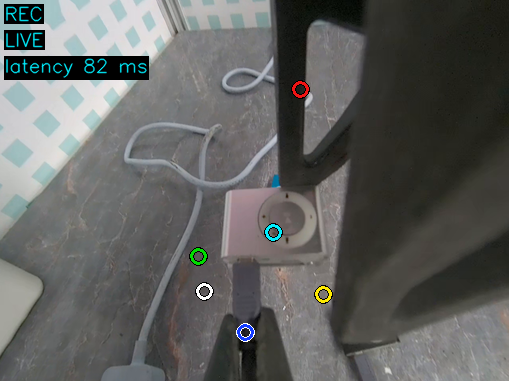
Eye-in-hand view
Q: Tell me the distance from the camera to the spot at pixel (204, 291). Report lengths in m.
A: approximately 0.260 m
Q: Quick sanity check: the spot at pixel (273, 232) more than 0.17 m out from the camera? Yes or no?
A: no
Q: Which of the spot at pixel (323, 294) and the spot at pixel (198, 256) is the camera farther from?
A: the spot at pixel (198, 256)
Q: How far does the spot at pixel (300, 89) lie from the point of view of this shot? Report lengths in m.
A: approximately 0.088 m
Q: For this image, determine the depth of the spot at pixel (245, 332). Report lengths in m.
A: approximately 0.087 m
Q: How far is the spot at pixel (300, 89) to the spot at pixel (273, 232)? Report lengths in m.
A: approximately 0.050 m
